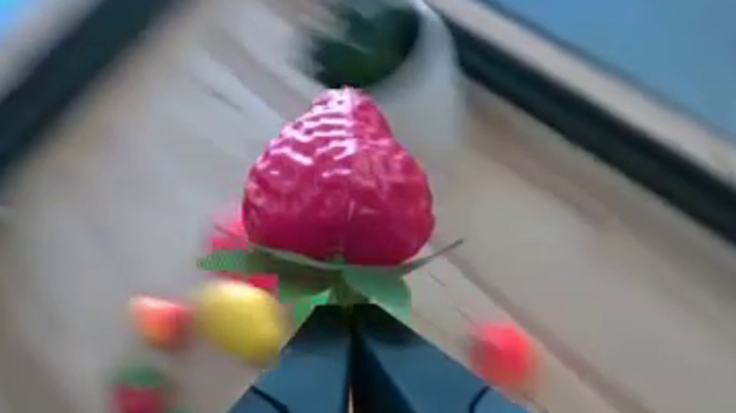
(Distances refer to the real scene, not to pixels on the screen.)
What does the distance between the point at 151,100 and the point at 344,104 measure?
0.431 meters

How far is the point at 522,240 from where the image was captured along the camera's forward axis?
373 mm

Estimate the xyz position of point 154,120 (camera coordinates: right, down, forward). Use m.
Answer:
(-0.164, -0.066, 0.497)

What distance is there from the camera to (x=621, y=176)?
37.1cm

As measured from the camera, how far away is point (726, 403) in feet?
1.027

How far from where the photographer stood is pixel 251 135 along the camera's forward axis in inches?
18.16

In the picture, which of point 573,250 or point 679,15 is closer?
point 573,250

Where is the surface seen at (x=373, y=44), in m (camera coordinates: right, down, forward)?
(0.002, -0.086, 0.357)

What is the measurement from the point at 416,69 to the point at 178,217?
0.654ft

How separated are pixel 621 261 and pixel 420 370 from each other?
0.977 ft

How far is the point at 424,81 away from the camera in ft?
1.167

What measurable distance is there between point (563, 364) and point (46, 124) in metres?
0.434

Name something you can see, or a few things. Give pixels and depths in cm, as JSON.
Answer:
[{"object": "red strawberry", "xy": [340, 182], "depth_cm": 10.1}]

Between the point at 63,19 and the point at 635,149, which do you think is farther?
the point at 63,19

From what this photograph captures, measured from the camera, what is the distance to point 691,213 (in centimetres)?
35.1

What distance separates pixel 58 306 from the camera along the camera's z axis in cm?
45.2

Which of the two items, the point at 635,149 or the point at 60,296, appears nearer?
the point at 635,149

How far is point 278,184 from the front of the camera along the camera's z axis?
0.104m
